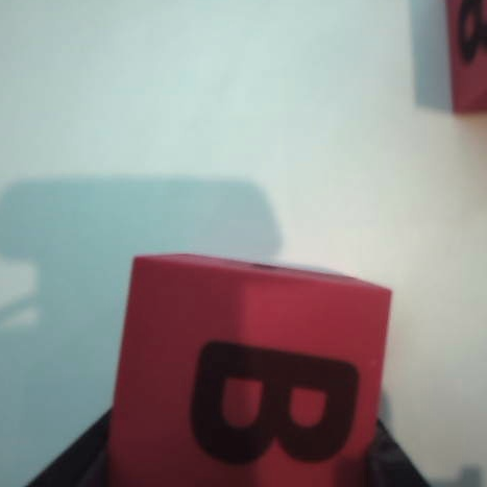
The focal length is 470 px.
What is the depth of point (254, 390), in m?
0.091
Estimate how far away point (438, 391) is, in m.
0.142
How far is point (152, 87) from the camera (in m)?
0.145
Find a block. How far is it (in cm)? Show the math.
Location: (251, 361)
Opposite edges: (119, 367), (379, 396)
Span in the image = √((379 − 119)² + (396 − 367)²) = 262 px
Physical span ≈ 5.1 cm
Distance = focal length × physical span / span in the image = 470 × 5.1 / 262 = 9.1 cm
